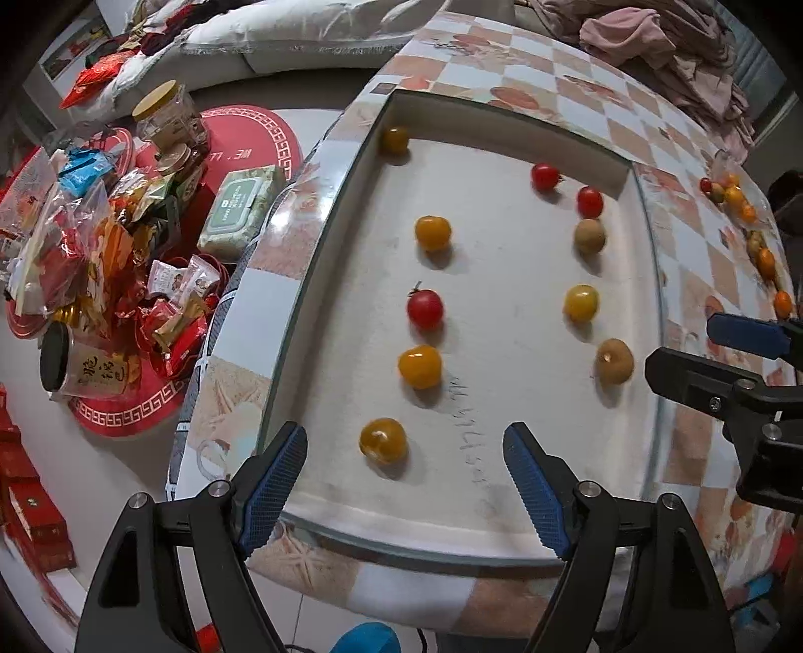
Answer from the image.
If the wrist camera rolled 180 degrees about its lens axis, on which side of the yellow-orange tomato located at column 419, row 363 would the brown fruit located at column 615, row 356 appear, left or right? -> left
Which way, left or right, should the view swing so the shot moves off the brown fruit located at column 615, row 356 and onto the yellow-orange tomato located at column 419, row 363? -> left
